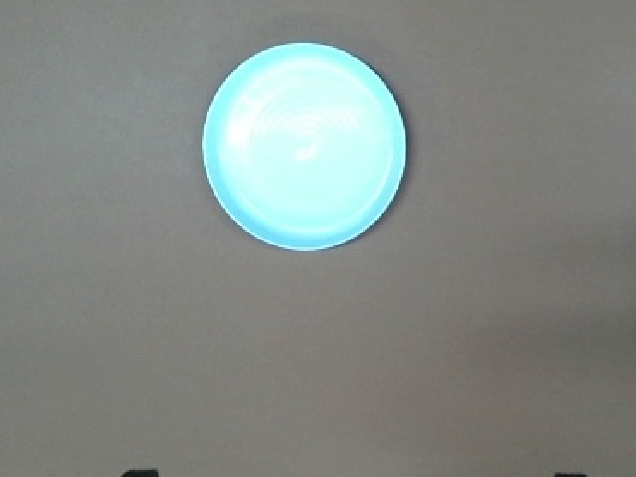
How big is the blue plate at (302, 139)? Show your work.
Real span ≈ 18.5 cm
Edge pixels: (305, 43), (305, 249)
Apparent span = 249 - 43 = 206 px
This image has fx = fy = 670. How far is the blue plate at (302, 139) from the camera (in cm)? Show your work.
Distance from the camera = focal length * real span / apparent span = 670 * 18.5 / 206 = 60.2 cm
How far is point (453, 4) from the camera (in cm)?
59.4
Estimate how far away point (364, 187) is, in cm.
61.2
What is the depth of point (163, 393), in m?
0.657
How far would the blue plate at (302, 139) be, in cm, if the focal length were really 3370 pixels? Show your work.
Distance from the camera = focal length * real span / apparent span = 3370 * 18.5 / 206 = 302.6 cm
